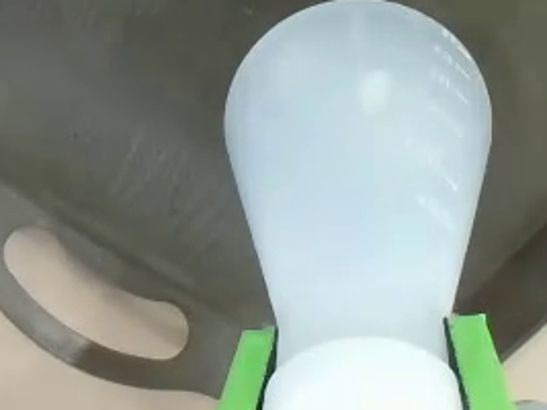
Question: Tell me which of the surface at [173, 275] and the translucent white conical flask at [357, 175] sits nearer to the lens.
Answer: The translucent white conical flask at [357, 175].

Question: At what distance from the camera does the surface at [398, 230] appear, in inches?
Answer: Approx. 6.0 inches.

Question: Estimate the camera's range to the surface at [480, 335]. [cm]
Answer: Approx. 13.6 centimetres.

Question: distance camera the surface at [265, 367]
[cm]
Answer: Approx. 13.4 centimetres.

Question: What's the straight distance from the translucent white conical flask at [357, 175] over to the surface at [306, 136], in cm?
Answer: Approx. 1.9 centimetres.

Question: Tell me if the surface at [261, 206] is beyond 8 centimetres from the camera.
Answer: Yep.

